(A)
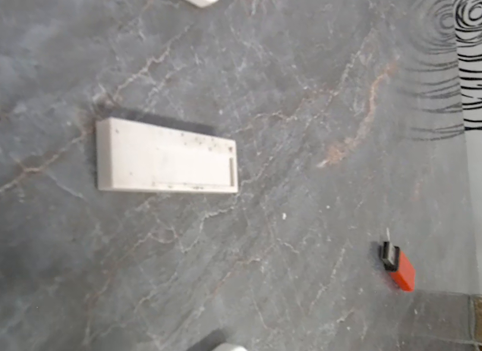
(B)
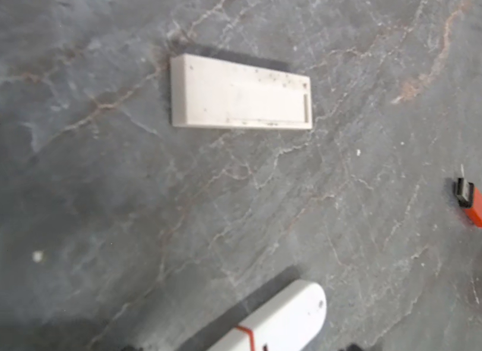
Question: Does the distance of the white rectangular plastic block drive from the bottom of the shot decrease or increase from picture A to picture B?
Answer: increase

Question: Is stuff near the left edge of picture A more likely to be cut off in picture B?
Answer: no

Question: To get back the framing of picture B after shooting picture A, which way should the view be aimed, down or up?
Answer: down

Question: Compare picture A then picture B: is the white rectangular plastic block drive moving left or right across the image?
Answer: right

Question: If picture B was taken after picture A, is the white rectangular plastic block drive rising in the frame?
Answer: yes

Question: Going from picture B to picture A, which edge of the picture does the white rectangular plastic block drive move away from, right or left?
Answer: right

